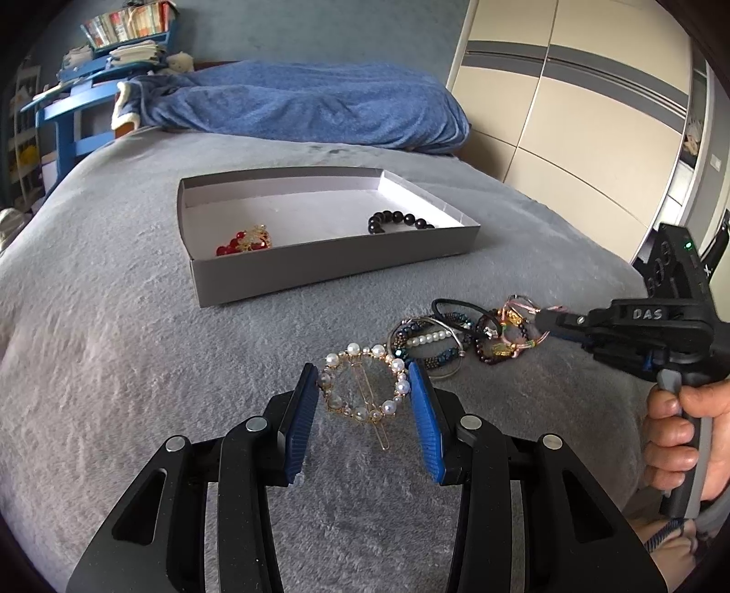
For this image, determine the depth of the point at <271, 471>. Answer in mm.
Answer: 61mm.
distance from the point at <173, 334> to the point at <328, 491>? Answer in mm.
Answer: 123mm.
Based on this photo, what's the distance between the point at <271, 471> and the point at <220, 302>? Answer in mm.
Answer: 129mm.
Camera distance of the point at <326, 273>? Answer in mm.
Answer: 204mm.
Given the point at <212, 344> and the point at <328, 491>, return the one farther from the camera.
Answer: The point at <212, 344>.
